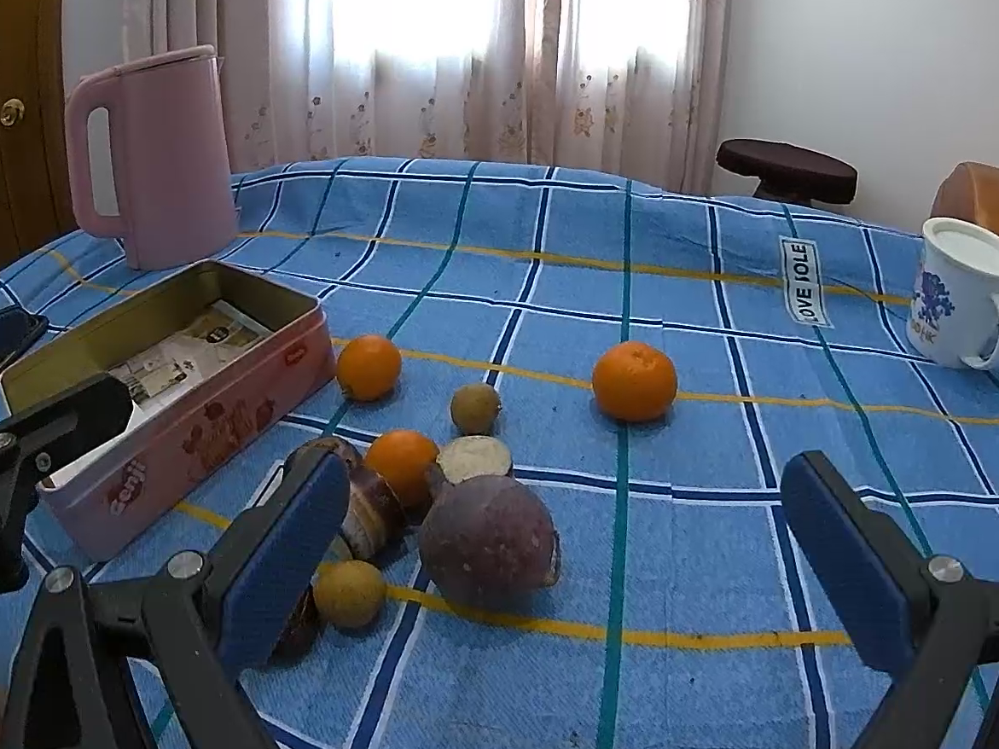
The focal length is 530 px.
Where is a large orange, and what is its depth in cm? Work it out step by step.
Pixel: (630, 379)
Edge pixels: (591, 381), (676, 381)
Apparent size = 676 − 591 = 85 px
Actual size ≈ 4.6 cm
Distance from the camera = focal length × actual size ÷ apparent size = 530 × 4.6 ÷ 85 = 28.7 cm
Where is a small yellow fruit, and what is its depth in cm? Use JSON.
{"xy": [351, 590], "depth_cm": 15.7}
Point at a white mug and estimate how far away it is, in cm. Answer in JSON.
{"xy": [962, 321], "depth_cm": 31.6}
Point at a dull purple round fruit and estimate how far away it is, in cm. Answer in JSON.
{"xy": [488, 537], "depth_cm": 16.0}
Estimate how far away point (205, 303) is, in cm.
34.0
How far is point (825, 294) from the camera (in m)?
0.415
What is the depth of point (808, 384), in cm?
31.2
